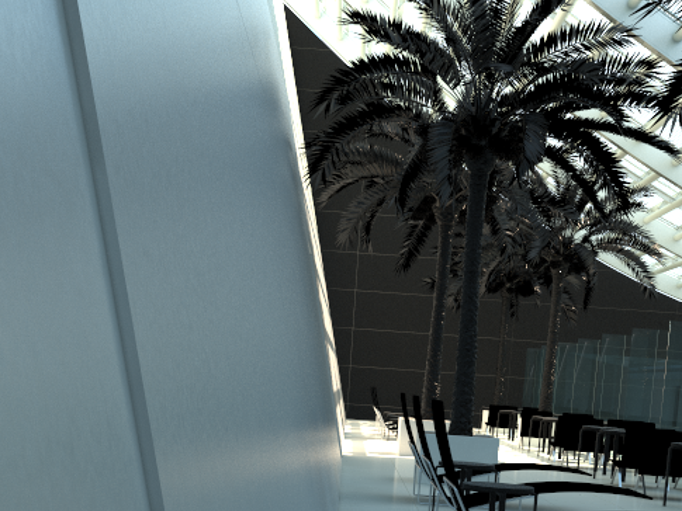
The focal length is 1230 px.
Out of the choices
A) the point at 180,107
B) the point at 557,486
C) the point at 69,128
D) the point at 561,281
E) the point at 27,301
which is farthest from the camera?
the point at 561,281

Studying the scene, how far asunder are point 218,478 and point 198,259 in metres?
0.56

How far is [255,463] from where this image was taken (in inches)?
132

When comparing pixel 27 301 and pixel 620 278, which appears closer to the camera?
pixel 27 301

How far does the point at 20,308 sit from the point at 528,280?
36487mm

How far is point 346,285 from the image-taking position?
4093 cm

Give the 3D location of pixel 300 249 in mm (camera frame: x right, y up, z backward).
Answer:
(-411, 51, -12681)

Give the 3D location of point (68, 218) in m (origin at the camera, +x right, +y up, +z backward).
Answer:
(-0.33, 0.04, -1.55)

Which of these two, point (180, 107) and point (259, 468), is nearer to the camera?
point (180, 107)

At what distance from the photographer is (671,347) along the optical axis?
2115 cm

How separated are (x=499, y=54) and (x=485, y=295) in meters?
25.3

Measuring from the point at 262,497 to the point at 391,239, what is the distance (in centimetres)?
3774

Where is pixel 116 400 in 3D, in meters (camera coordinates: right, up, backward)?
(-0.30, -0.19, -1.63)

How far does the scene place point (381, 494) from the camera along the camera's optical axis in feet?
44.2

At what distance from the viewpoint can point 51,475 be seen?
122 centimetres

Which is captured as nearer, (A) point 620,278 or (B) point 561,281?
(B) point 561,281

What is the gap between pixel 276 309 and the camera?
19.3 feet

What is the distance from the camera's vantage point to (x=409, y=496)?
13.5m

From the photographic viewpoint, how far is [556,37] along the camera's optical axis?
16.4 metres

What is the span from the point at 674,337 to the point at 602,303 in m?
19.8

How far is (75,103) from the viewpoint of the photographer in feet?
5.74

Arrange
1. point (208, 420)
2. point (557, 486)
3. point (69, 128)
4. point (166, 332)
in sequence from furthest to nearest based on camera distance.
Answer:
point (557, 486) > point (208, 420) > point (166, 332) > point (69, 128)

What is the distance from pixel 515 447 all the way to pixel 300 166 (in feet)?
30.7
